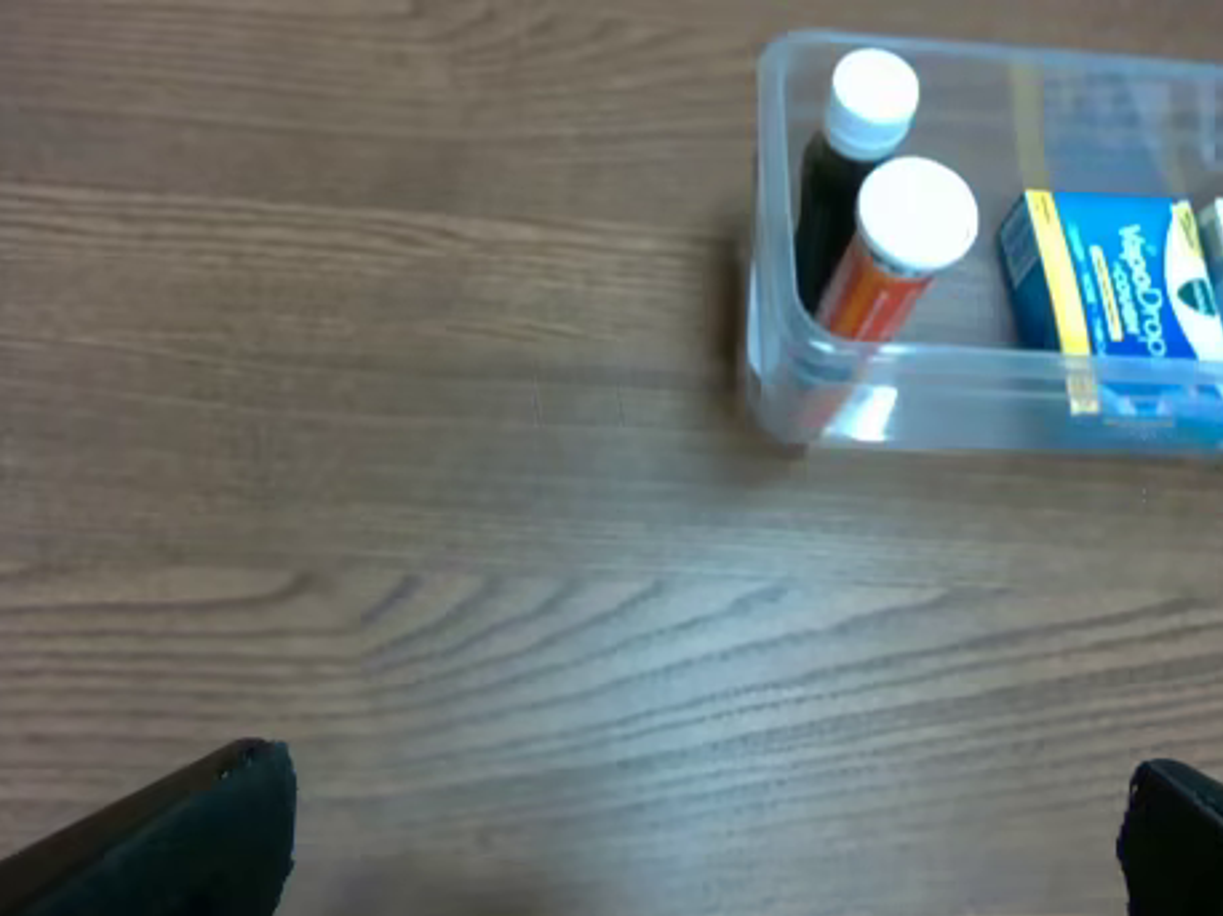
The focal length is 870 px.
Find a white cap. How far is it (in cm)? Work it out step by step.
Position in the image: (877, 89)
Endpoints: (863, 157), (882, 52)
Apparent size = √((882 − 863)² + (157 − 52)²) = 107 px
Physical size ≈ 3.4 cm
Distance = focal length × physical size ÷ apparent size = 870 × 3.4 ÷ 107 = 27.6 cm
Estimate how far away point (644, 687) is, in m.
0.325
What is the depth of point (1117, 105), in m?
0.344
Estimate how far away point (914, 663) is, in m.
0.343
